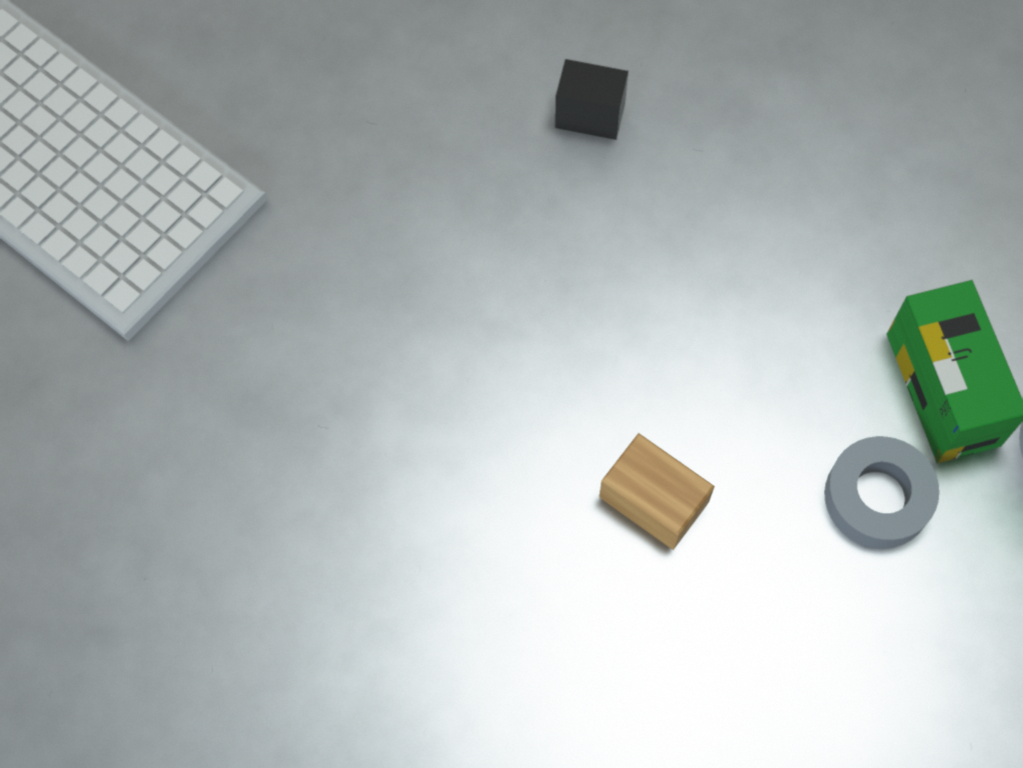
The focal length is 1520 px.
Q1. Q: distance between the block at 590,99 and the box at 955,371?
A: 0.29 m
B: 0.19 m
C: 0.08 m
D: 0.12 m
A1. A: 0.29 m

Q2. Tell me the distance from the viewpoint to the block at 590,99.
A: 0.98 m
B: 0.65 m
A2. A: 0.98 m

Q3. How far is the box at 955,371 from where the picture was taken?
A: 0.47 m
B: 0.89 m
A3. B: 0.89 m

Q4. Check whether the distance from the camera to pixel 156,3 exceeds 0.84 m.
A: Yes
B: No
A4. A: Yes

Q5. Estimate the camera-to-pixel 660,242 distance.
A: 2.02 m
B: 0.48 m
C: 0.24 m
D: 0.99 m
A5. D: 0.99 m

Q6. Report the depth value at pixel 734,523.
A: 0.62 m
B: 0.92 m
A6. B: 0.92 m

